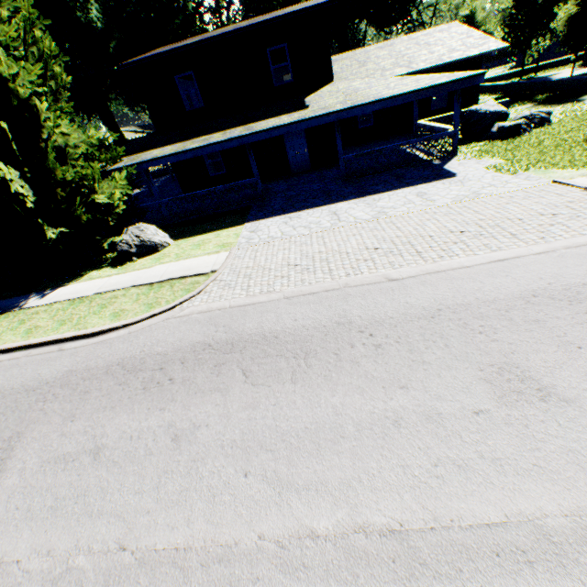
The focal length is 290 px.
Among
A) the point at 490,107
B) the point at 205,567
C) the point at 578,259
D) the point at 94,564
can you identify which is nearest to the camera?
the point at 205,567

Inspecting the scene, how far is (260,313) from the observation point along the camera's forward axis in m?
6.49

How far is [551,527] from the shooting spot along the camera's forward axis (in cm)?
268

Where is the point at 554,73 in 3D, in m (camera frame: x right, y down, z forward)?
(26.34, -22.17, 29.62)

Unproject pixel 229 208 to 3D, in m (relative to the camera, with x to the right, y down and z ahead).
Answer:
(-3.16, -4.20, 14.54)

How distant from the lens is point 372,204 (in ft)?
34.8

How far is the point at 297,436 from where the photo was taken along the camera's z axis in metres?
3.93

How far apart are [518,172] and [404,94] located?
205 inches

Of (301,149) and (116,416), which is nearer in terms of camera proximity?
(116,416)

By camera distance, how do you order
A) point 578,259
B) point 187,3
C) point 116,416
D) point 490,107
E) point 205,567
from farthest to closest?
point 187,3 → point 490,107 → point 578,259 → point 116,416 → point 205,567

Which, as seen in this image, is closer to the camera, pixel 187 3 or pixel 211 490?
pixel 211 490

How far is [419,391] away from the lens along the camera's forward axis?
13.4 ft

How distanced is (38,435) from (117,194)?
10.3 m

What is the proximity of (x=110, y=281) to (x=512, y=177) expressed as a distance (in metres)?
13.8

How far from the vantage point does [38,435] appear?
5004 mm

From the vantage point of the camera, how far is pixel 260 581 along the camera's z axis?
2.82 m

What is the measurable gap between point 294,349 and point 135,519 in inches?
123

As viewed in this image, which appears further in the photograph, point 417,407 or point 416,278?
point 416,278

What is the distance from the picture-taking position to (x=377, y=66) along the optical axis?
64.6 feet

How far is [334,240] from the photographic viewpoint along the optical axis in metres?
8.66

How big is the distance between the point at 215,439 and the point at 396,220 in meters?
7.67

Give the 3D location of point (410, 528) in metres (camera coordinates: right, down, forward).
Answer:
(1.15, 2.32, 2.89)

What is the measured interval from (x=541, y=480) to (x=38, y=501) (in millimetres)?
6156
